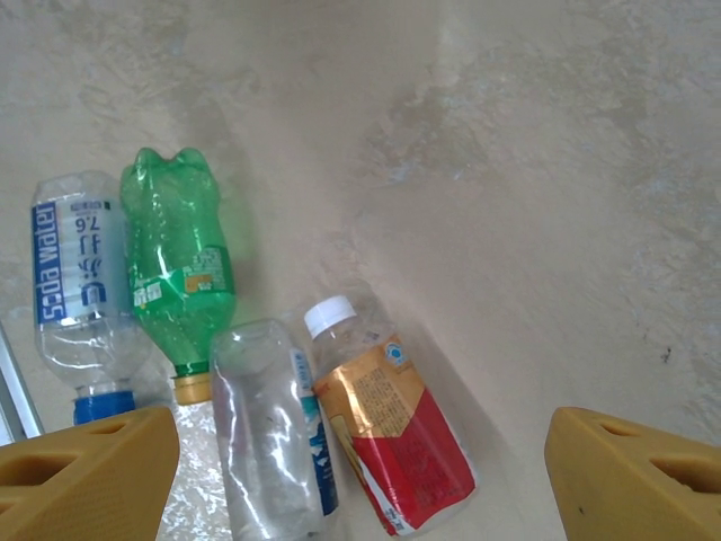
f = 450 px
Sliding the green bottle at pixel (175, 254) straight sideways in the image until it meets the red-labelled bottle at pixel (394, 440), which direction would it travel: right or left?
Options: left | right
Answer: right
For a person standing where the camera is and facing the same way, which hand, left or right, is nearer to the green bottle at pixel (175, 254)?
Options: right | left
Answer: left
